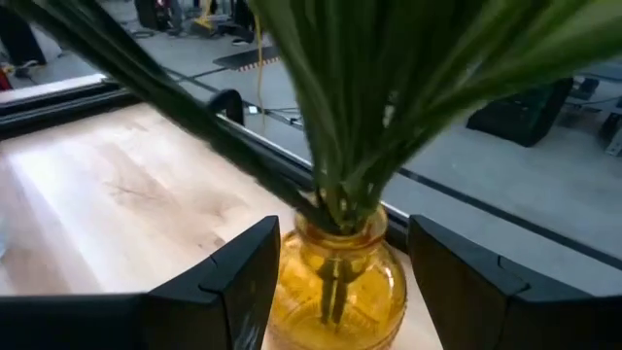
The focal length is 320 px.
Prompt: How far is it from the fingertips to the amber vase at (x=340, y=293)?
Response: Close to 0.027 m.

